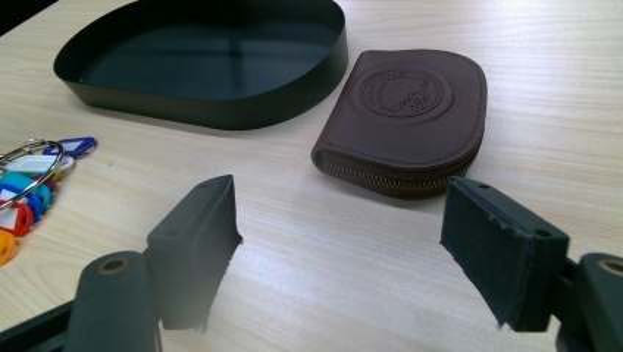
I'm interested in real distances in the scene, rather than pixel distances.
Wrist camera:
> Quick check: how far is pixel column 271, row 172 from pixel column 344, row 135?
roughly 5.6 centimeters
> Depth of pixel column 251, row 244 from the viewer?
roughly 17.7 centimeters
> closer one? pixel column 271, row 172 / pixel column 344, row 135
pixel column 344, row 135
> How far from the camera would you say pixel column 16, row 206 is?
roughly 21.3 centimeters
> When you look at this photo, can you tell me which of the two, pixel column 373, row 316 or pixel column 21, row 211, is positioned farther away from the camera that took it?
pixel column 21, row 211
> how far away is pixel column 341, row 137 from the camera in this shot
roughly 17.8 centimeters
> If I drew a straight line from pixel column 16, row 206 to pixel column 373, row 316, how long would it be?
roughly 24.0 centimeters
